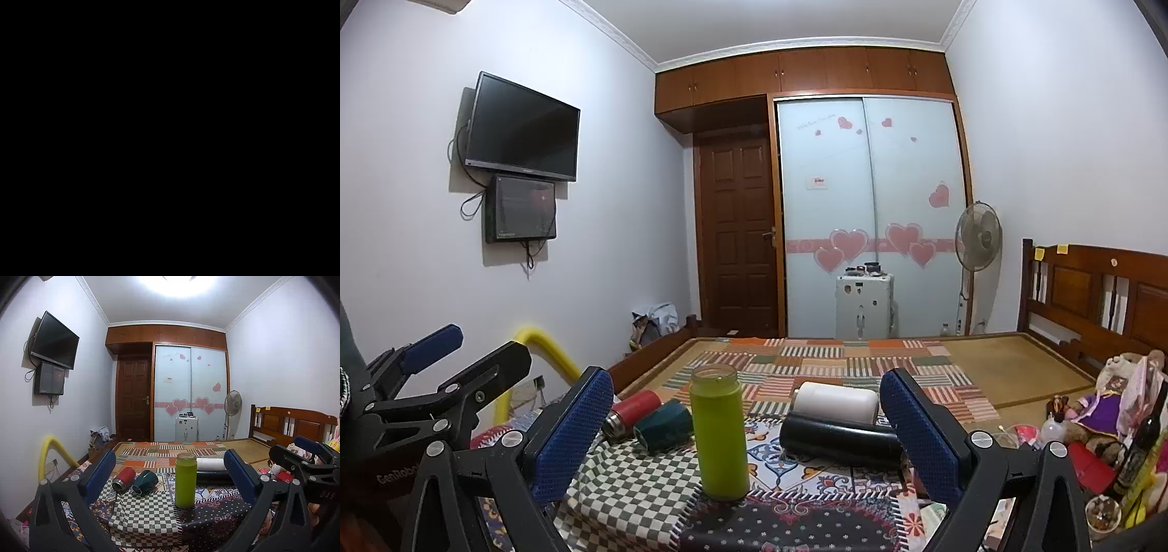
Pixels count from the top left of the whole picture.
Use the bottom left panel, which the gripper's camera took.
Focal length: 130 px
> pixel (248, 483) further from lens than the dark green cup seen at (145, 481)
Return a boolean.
False
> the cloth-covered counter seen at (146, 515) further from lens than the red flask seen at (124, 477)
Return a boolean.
False
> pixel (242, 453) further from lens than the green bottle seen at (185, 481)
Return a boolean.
True
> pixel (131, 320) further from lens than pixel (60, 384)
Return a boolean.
True
